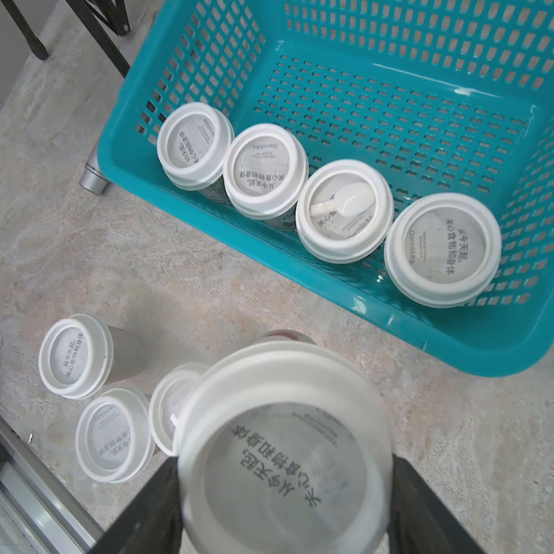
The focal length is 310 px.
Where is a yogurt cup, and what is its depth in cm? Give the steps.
Location: (443, 239)
Edges: (443, 193), (443, 307)
Span in the image = 307 - 193 = 114 px
Physical span: about 7.2 cm
Depth = focal length * physical span / span in the image = 310 * 7.2 / 114 = 19.6 cm
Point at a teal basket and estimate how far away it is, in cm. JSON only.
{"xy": [514, 102], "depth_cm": 28.3}
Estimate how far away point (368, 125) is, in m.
0.319
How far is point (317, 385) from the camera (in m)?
0.084
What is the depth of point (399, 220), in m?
0.222
